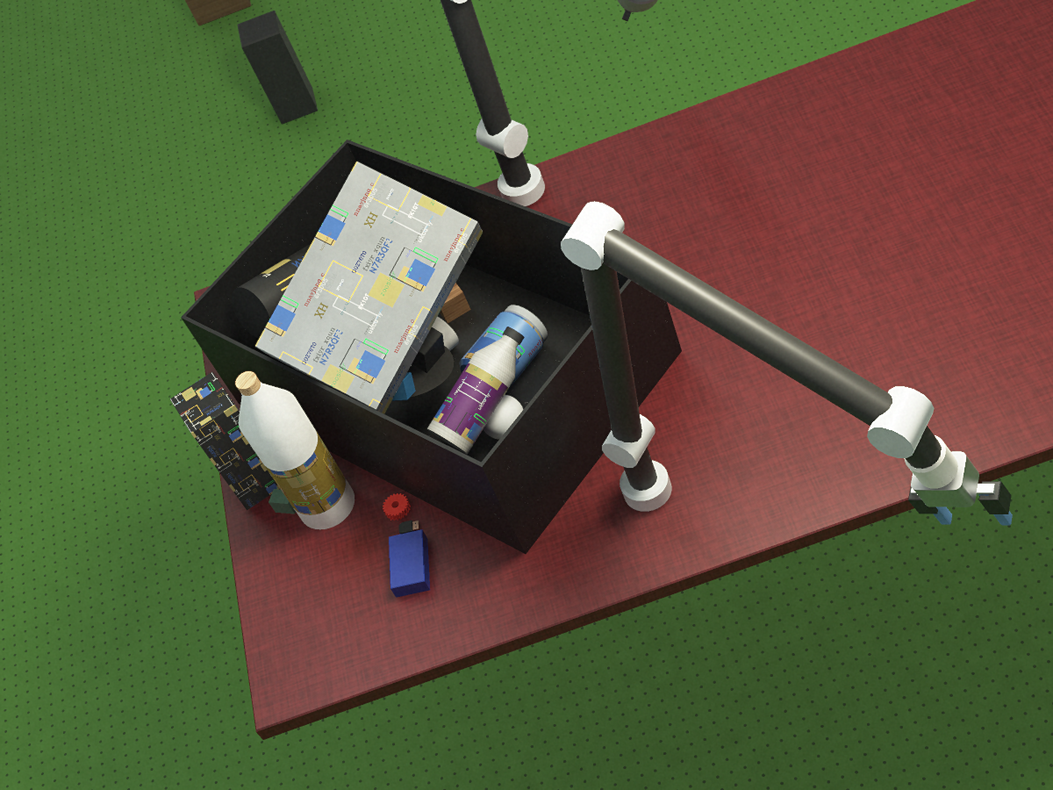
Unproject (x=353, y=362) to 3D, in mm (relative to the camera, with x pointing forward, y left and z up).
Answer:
(2293, 243, 45)

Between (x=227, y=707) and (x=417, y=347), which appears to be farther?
(x=227, y=707)

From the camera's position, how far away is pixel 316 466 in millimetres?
2329

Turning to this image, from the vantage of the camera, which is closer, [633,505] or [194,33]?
[633,505]

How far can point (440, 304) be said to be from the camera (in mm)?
2336

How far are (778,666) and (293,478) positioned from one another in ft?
3.861

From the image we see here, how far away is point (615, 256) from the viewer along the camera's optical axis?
1.827 m

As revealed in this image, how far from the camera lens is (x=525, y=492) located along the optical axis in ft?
7.361

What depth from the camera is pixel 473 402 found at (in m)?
2.326

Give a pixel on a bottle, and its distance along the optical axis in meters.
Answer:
(477, 392), 2.328 meters

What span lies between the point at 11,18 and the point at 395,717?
293.0cm

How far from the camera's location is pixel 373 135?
4.314m

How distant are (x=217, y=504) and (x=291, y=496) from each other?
1.379 meters

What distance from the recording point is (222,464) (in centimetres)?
240.0

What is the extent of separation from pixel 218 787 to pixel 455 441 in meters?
1.276

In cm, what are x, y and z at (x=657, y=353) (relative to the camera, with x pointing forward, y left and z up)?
(239.4, -19.2, 6.1)

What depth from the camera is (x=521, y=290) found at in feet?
8.548

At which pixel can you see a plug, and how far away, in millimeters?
[408, 527], 2375 millimeters

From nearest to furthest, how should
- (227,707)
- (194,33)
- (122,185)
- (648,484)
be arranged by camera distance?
1. (648,484)
2. (227,707)
3. (122,185)
4. (194,33)
